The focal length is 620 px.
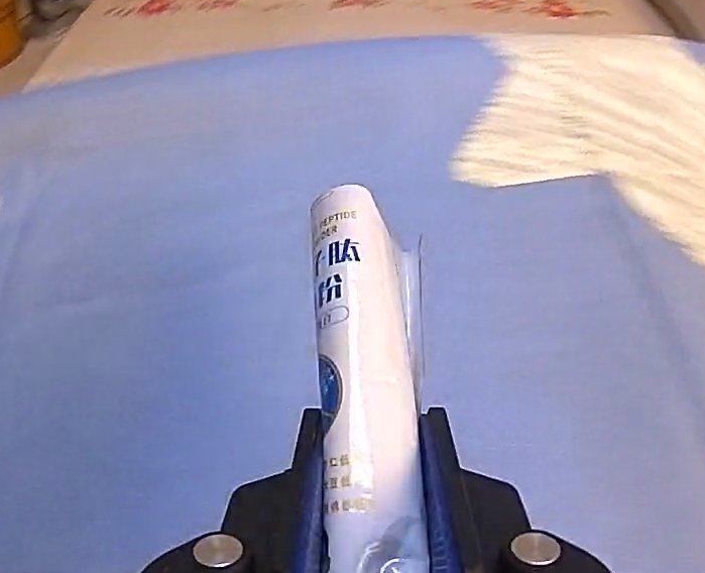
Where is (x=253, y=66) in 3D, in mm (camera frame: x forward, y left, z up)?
(298, 50, 111)

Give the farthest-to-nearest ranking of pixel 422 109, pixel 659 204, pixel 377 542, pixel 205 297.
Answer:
pixel 422 109, pixel 659 204, pixel 205 297, pixel 377 542

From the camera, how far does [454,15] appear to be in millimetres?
1532

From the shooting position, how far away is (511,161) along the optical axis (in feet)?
0.877

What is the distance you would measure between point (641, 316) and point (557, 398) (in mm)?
53

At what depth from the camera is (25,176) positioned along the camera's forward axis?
0.269 meters

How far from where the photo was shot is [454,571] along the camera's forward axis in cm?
7.1

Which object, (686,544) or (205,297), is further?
(205,297)

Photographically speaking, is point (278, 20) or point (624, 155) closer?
point (624, 155)

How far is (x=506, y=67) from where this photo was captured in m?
0.292

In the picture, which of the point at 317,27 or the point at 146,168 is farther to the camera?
the point at 317,27

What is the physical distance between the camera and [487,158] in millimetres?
269

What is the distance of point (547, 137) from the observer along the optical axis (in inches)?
10.74

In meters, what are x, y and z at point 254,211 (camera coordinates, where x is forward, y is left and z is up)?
(0.251, 0.040, 0.031)

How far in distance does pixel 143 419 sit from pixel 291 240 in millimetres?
90

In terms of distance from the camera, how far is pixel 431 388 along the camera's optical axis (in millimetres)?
200

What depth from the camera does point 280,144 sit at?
273 millimetres

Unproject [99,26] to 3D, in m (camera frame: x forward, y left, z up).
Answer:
(1.599, 0.744, 0.758)

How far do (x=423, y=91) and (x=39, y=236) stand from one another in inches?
7.49

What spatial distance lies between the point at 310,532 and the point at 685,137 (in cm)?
28.3

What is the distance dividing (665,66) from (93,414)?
32.7 centimetres

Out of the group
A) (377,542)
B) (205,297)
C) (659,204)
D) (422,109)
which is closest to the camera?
(377,542)

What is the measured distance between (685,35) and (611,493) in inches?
67.57
